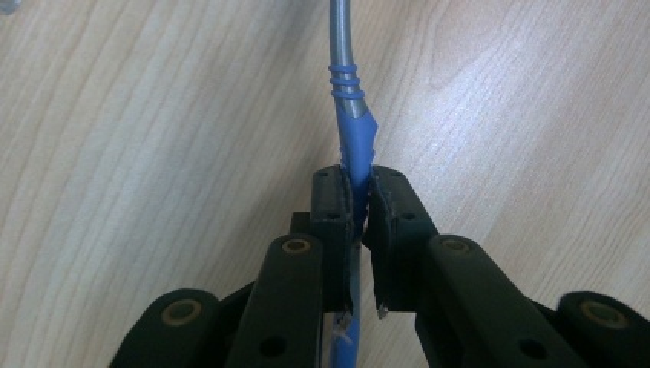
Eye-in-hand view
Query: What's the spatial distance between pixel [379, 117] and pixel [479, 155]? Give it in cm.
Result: approx. 4.2 centimeters
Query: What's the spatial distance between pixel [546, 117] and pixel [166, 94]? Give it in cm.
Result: approx. 14.6 centimeters
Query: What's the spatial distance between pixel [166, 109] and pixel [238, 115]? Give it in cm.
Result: approx. 2.7 centimeters
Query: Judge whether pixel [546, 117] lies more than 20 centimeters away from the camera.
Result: no
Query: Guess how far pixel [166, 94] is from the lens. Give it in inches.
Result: approx. 4.9 inches
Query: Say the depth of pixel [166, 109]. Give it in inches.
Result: approx. 4.9 inches
